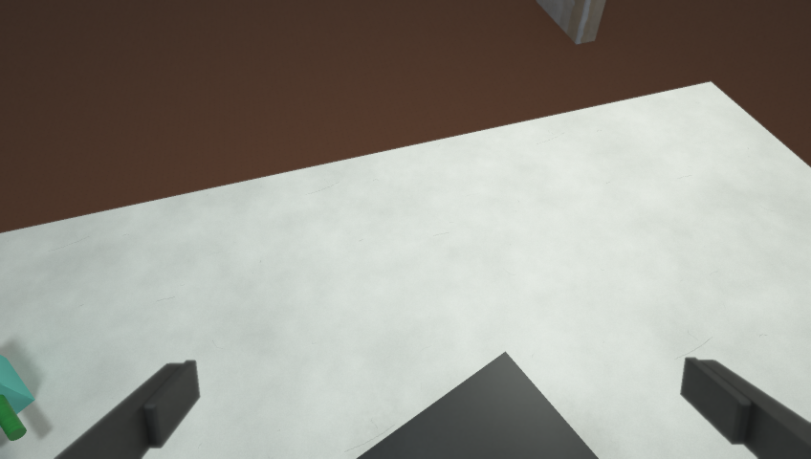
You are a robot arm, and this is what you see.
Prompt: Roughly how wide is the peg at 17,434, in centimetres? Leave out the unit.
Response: 0.9

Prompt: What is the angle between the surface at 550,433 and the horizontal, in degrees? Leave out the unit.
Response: 0

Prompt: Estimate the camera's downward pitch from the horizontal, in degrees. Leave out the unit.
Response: 52

